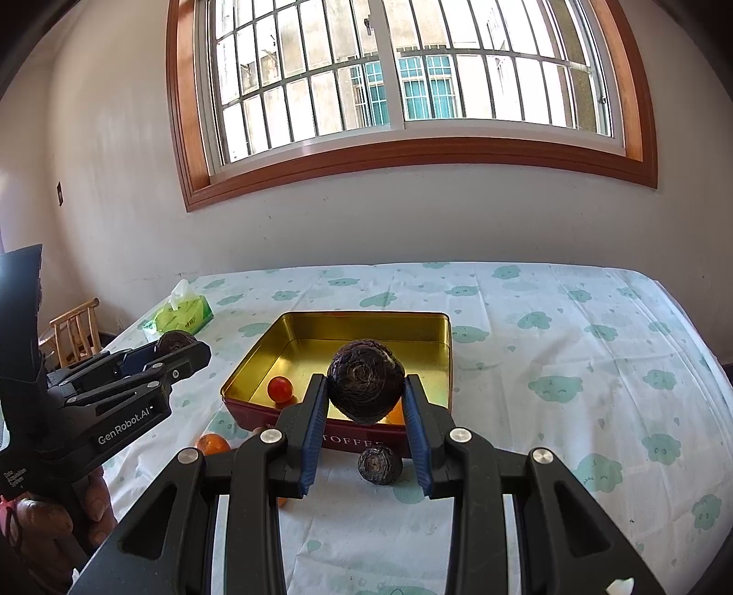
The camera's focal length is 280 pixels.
**Question:** If the gripper fingers can only open to 1.4 centimetres, is the large dark round fruit at pixel column 365, row 375 narrow enough to fit between them? Yes or no?
**Answer:** No.

**Question:** With respect to the camera, is the dark wrinkled fruit at pixel column 380, row 465 moved farther or closer when it's brought to the cherry tomato at pixel column 278, row 387?
**Answer:** Farther.

**Question:** Does the dark wrinkled fruit at pixel column 380, row 465 lie farther from the camera than the large dark round fruit at pixel column 365, row 375, or closer to it?
**Answer:** Farther.

